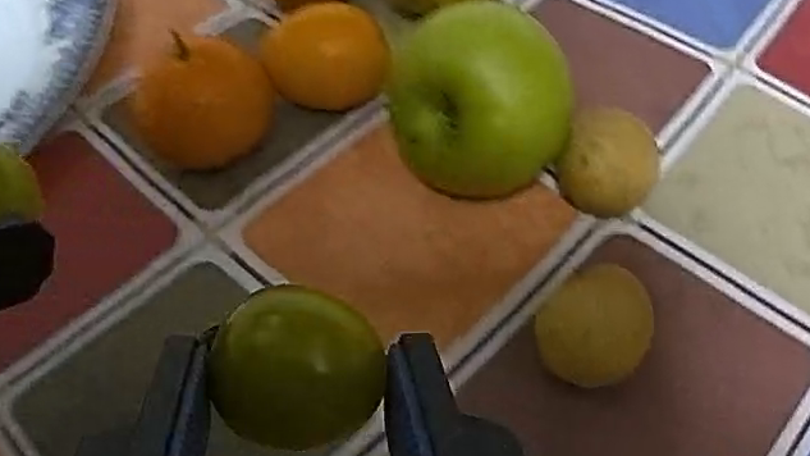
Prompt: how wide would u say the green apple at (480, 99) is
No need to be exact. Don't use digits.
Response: Five centimetres.

